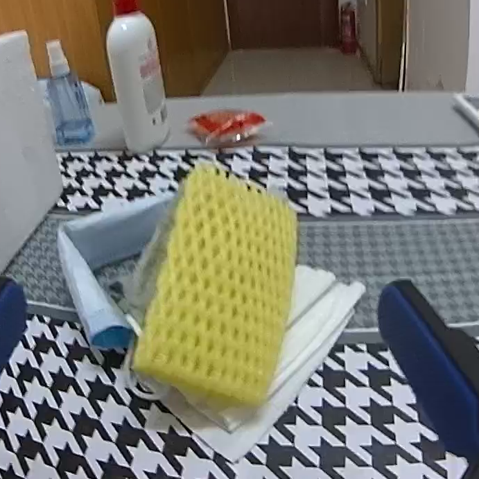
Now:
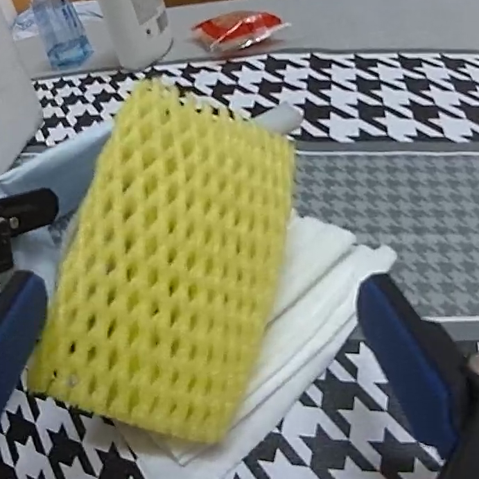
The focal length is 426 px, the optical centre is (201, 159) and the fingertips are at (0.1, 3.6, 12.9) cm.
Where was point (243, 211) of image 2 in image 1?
[270, 252]
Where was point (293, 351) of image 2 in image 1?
[299, 351]
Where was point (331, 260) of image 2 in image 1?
[320, 292]
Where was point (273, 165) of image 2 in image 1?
[285, 223]
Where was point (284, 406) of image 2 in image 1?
[297, 387]
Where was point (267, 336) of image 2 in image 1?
[283, 341]
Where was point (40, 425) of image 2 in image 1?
[105, 420]
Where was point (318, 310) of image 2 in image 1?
[313, 324]
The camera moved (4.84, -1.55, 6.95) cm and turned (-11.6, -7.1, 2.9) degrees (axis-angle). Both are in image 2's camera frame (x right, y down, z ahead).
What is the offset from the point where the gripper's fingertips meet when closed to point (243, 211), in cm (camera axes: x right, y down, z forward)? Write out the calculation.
Match in image 1: (270, 252)
Lens distortion: small
Corrected for the turn = (270, 252) rotated by (11.6, 7.1, -2.9) degrees = (326, 161)
Shift in x = 326 - 243 = 83 px
Pixels from centre = 326 - 201 = 125 px
Depth = (focal length · move right - pixels from centre · move ahead) / shift = (426 · 4.84 - 125 · 6.95) / 83 = (2061.84 - 868.75) / 83 = 1193.09 / 83 = 14.4 cm
Right of the camera = (x - centre x) · depth / focal length = (243 - 201) · 14.4 / 426 = 1.4 cm
Down from the camera = (y - centre y) · depth / focal length = (211 - 159) · 14.4 / 426 = 1.8 cm
From the fingertips = (right, down, depth) - fingertips = (1.4, 1.8, 14.4) - (0.1, 3.6, 12.9) = (1.3, -1.8, 1.5) cm
Between the fingers? no
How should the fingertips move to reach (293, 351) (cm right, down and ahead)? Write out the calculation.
Match in image 1: (299, 351)
Lens distortion: significant, but it mostly cancels in the depth
Corrected for the turn = (299, 351) rotated by (11.6, 7.1, -2.9) degrees = (355, 253)
Shift in y = 253 - 351 = -98 px
Pixels from centre = 253 - 159 = 94 px
Depth = (focal length · move down - pixels from centre · move ahead) / shift = (426 · (-1.55) - 94 · 6.95) / (-98) = (-660.3 - 653.3) / (-98) = -1313.6 / (-98) = 13.4 cm
Right of the camera ≈ 3.2 cm
Down from the camera ≈ 6.6 cm
From the fingertips = (right, down, depth) - fingertips = (3.2, 6.6, 13.4) - (0.1, 3.6, 12.9) = (3.1, 3.0, 0.5) cm
Between the fingers? no
